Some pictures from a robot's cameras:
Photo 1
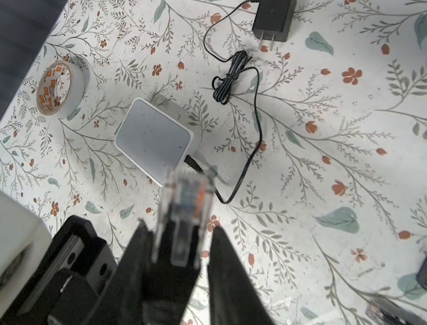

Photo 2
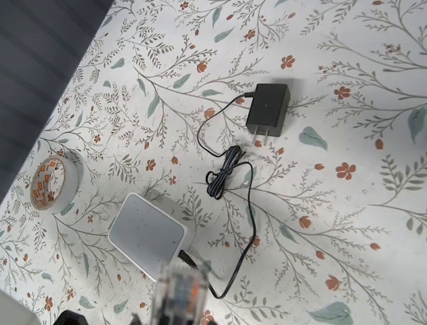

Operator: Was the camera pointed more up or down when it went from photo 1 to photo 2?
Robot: up
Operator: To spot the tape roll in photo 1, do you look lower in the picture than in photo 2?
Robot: no
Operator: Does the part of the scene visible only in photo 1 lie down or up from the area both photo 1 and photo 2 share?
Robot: down
